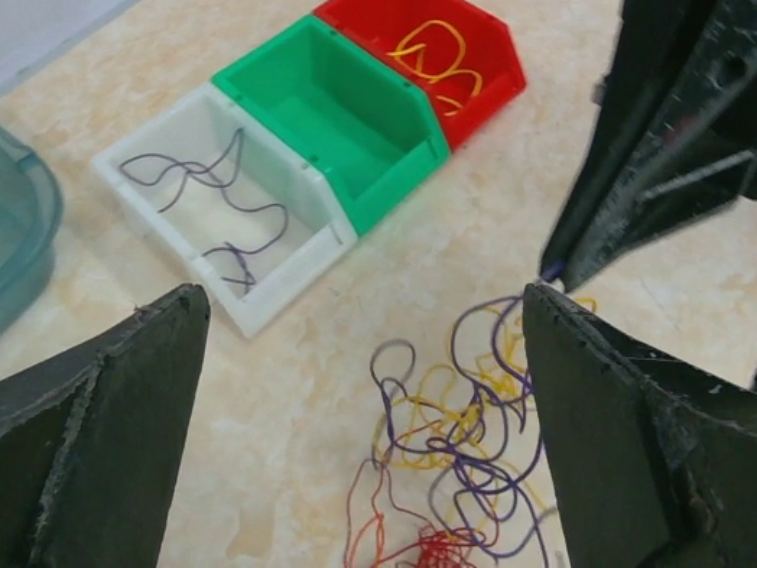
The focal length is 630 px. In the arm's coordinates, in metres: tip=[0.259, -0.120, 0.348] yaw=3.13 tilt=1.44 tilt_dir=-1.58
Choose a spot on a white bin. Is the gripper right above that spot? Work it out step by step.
White bin: pixel (289, 289)
Going straight down, the gripper lands at: (374, 512)
Offset right in the image ≈ -0.063 m
Offset up in the image ≈ 0.153 m
Image right, in the arm's axes = (cos(yaw), sin(yaw)) = (cos(3.13), sin(3.13)) = (-1.000, 0.012)
Image up, in the arm's axes = (-sin(yaw), cos(yaw)) = (-0.012, -1.000)
Move = offset right · image right + offset up · image up = -0.063 · (-1.000, 0.012) + 0.153 · (-0.012, -1.000) = (0.061, -0.154) m
New position = tip + move = (0.259, -0.120) + (0.061, -0.154) = (0.320, -0.274) m
Distance to move = √(0.061² + (-0.154)²) = 0.166 m
Lined up (within 0.02 m)? 0.166 ≥ 0.02, so no
